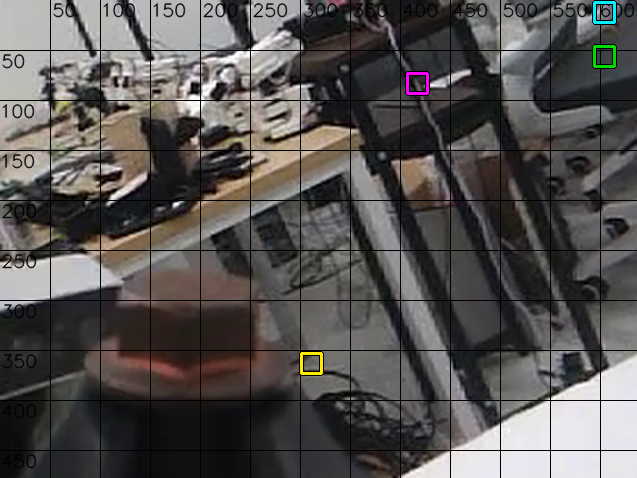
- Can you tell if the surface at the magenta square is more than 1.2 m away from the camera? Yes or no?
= Yes
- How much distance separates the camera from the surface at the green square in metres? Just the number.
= 2.74
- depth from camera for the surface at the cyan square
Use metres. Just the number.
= 2.98
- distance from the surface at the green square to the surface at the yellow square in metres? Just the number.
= 1.04
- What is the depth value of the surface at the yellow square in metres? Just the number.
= 2.94
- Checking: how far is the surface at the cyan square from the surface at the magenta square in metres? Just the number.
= 0.98
